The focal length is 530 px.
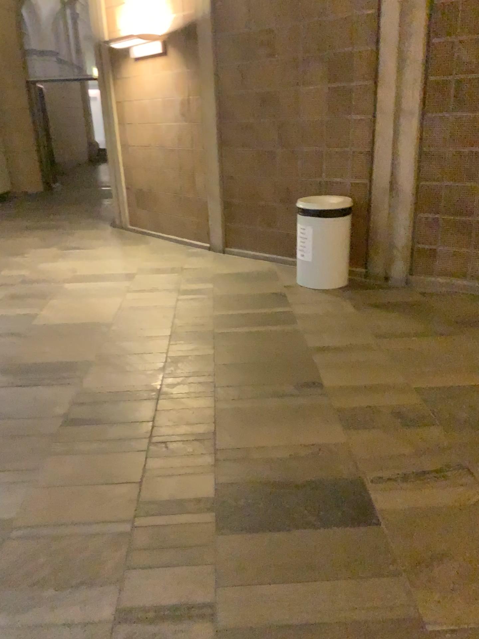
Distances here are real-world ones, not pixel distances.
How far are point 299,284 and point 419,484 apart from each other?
2.62 meters

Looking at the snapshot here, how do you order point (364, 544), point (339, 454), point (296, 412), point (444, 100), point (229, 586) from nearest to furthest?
point (229, 586), point (364, 544), point (339, 454), point (296, 412), point (444, 100)

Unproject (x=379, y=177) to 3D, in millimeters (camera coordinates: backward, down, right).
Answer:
(-4363, -1114, 1160)

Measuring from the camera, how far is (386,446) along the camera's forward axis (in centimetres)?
235

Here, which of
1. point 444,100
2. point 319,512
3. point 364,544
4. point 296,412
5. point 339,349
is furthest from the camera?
point 444,100

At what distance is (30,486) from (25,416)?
0.60 metres

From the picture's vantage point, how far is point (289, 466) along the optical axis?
2.24m

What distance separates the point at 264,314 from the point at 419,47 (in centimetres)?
226

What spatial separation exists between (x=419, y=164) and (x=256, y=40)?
6.23 feet

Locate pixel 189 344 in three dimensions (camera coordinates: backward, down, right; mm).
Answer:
(-3465, 209, -320)

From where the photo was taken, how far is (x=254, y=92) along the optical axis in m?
4.96

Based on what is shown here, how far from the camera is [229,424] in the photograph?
2557 mm

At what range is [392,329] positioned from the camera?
3592mm

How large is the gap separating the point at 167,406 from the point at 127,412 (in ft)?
0.67

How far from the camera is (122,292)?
4.53 m

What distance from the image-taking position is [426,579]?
168 cm

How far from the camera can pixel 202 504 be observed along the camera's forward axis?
2.04 metres

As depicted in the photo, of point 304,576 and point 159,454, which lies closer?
point 304,576

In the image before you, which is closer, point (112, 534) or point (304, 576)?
point (304, 576)

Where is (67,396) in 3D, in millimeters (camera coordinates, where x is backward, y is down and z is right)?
(-2867, 457, -926)

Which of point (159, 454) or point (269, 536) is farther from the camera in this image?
point (159, 454)

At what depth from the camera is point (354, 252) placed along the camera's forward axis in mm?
4762

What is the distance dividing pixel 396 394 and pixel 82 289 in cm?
292
